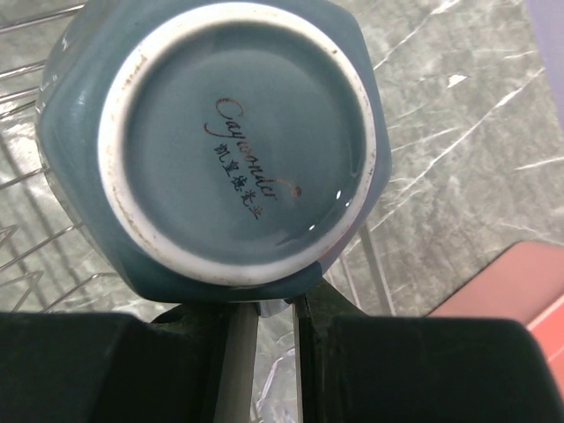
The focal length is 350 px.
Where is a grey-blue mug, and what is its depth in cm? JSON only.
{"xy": [214, 144], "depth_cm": 5.6}
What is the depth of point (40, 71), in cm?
22.3
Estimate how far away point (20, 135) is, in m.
0.225
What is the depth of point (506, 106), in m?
0.313
